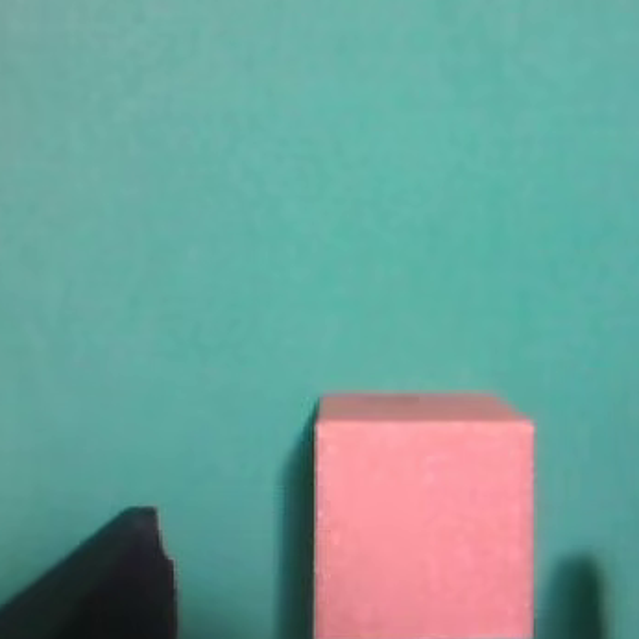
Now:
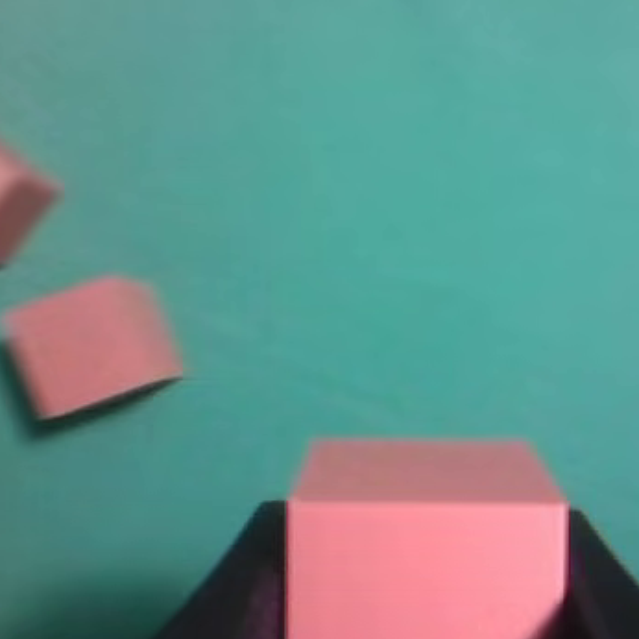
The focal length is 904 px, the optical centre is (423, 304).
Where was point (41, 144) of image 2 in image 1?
out of view
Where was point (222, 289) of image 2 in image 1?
out of view
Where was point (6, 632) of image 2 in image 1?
out of view
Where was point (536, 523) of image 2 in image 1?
moved
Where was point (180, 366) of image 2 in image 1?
out of view
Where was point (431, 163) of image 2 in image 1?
out of view
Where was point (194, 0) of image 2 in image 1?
out of view
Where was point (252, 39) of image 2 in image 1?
out of view
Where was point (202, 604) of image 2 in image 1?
on the gripper
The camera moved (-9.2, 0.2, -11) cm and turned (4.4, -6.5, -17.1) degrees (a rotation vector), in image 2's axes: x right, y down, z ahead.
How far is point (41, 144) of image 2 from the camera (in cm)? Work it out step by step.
Same point in image 1: out of view, so can't triangulate
Depth by eye ≈ 26.8 cm
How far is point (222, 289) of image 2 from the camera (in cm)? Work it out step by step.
Same point in image 1: out of view, so can't triangulate
Depth by eye ≈ 26.7 cm
